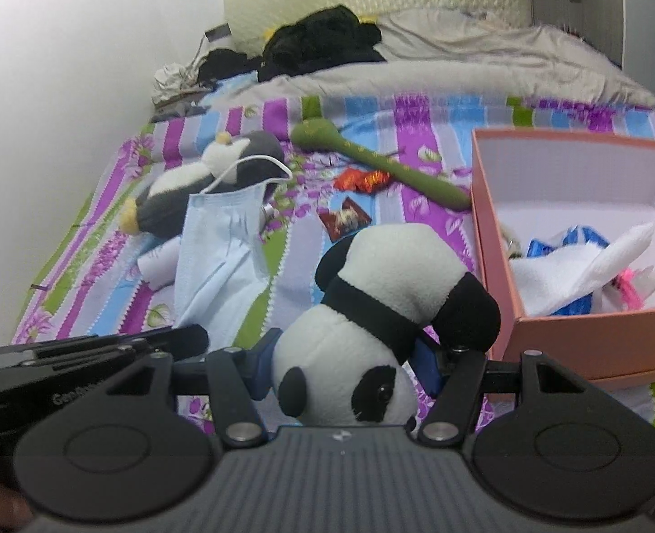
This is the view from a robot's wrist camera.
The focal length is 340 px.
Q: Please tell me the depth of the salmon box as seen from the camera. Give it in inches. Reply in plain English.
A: Roughly 6.6 inches from the viewpoint.
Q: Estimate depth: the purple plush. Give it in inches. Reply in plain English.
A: I don't see any purple plush in this image.
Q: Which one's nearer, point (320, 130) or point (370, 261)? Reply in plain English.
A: Point (370, 261).
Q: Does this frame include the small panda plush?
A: Yep
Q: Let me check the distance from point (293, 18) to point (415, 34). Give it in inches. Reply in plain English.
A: Close to 41.6 inches.
